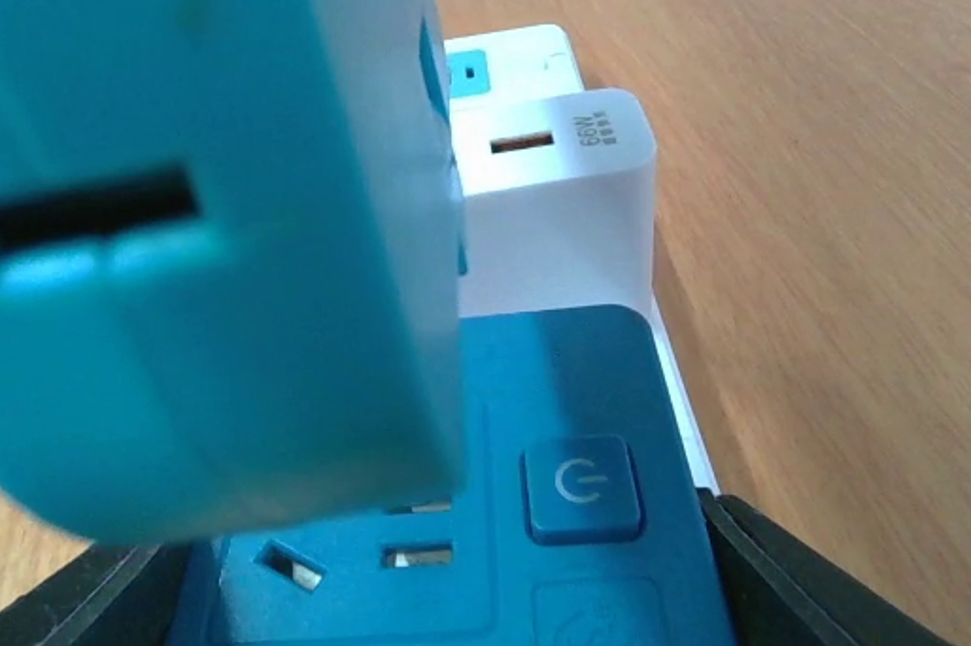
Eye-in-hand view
Tracing a straight line with your finger from the plug @ (167, 169) toward the white USB adapter @ (554, 187), do you move left or right?

right

Pulling a string tight with the plug @ (167, 169) as the anchor and the white USB adapter @ (554, 187) as the far end, which way does it stretch in the image, right or left?

right

Comparing closeness to the camera, which of these claims is a mistake: the plug @ (167, 169) is nearer or the white USB adapter @ (554, 187) is nearer?

the white USB adapter is nearer

